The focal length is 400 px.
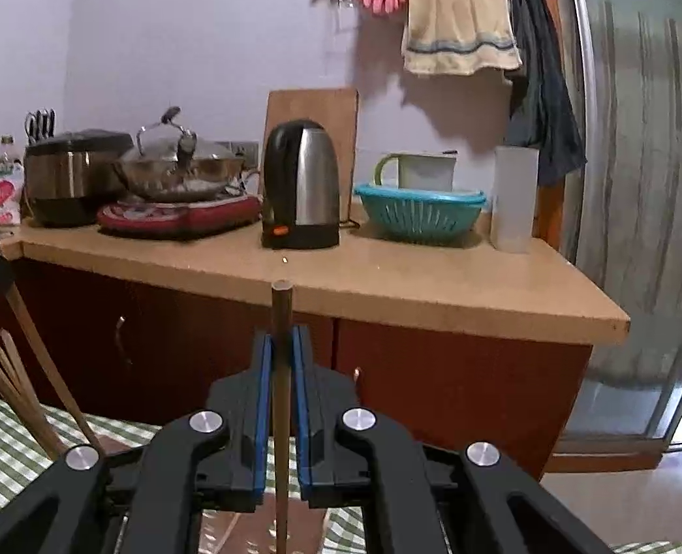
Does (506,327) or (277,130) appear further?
(277,130)

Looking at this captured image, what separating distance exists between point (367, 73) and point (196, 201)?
0.569 meters

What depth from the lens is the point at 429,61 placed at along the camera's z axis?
2.829ft

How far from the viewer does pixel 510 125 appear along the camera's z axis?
0.866 meters

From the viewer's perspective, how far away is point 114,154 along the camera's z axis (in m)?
0.879

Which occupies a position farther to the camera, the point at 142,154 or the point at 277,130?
the point at 142,154

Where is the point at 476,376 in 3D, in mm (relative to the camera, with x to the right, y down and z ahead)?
(190, 139, 523)

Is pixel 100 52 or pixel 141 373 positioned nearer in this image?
pixel 141 373

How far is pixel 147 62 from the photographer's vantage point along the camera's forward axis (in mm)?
1104

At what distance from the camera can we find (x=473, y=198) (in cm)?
73.7

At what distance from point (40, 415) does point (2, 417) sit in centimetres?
38.1

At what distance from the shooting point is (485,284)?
0.565m

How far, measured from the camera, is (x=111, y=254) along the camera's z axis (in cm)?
62.0

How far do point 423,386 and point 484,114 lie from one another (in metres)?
0.732

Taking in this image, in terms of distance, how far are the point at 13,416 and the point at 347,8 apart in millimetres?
1203

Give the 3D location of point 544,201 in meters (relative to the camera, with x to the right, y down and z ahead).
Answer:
(0.524, -0.178, 0.913)

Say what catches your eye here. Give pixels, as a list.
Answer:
- sliding door [669, 195]

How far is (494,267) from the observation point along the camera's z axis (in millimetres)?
659
